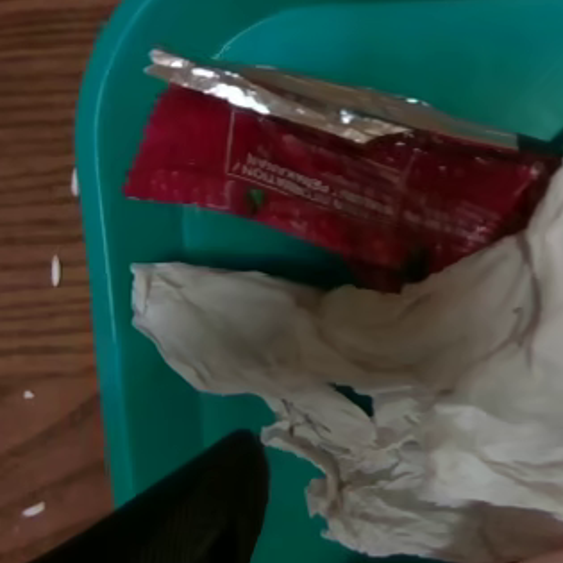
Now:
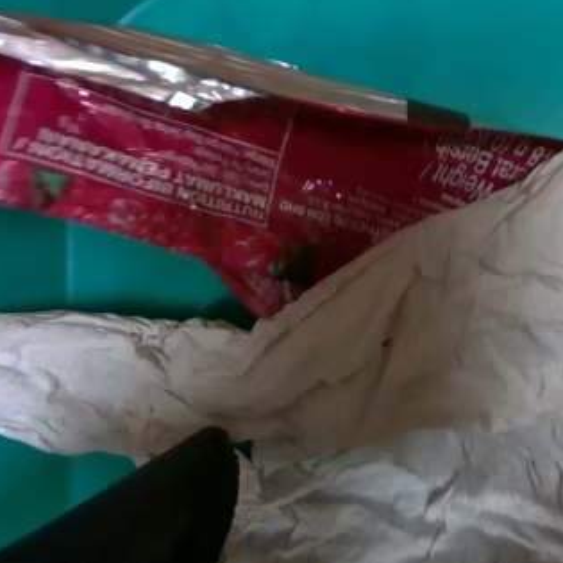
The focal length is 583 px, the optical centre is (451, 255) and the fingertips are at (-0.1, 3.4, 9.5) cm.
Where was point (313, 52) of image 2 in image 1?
[375, 72]
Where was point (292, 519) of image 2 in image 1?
[396, 458]
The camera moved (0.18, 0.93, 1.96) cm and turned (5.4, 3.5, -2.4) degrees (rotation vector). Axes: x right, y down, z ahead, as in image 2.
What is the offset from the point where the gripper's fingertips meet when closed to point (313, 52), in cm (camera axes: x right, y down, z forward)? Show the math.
In image 1: (375, 72)
Lens distortion: small
Without the rotation = (375, 72) rotated by (-5.4, -3.5, 2.4) degrees = (347, 126)
Shift in y = 126 - 52 = 74 px
Pixels from centre = 126 - 255 = -129 px
Depth = (focal length × move down - pixels from centre × move ahead) / shift = (583 × 0.93 - (-129) × 1.96) / 74 = (542.19 - (-252.84)) / 74 = 795.03 / 74 = 10.7 cm
Right of the camera = (x - centre x) × depth / focal length = (313 - 451) × 10.7 / 583 = -2.5 cm
Down from the camera = (y - centre y) × depth / focal length = (52 - 255) × 10.7 / 583 = -3.7 cm
From the fingertips = (right, down, depth) - fingertips = (-2.5, -3.7, 10.7) - (-0.1, 3.4, 9.5) = (-2.4, -7.1, 1.2) cm
Is that point where the fingertips would close? no
